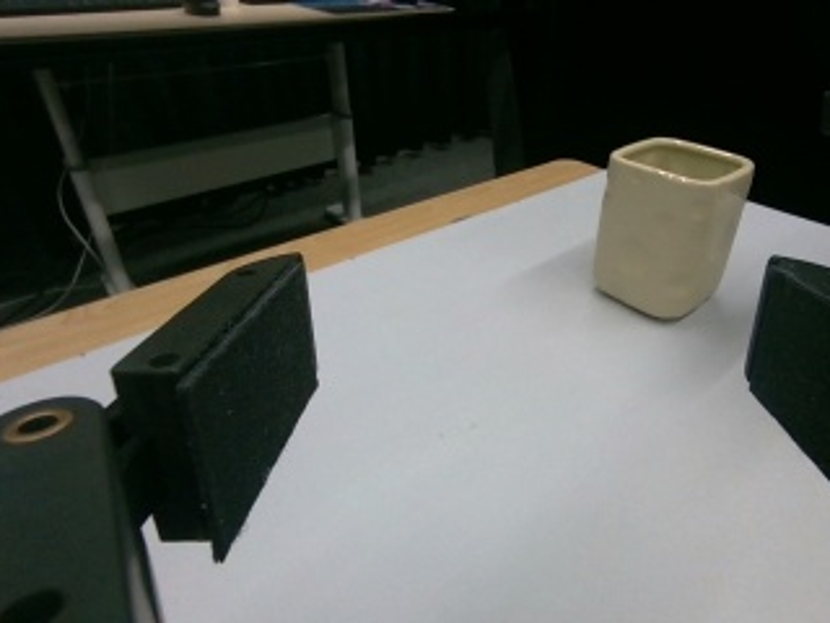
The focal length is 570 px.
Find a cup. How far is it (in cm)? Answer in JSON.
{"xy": [667, 227], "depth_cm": 36.9}
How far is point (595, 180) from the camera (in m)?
0.66
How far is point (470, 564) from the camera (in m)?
0.25
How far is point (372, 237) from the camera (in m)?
0.55
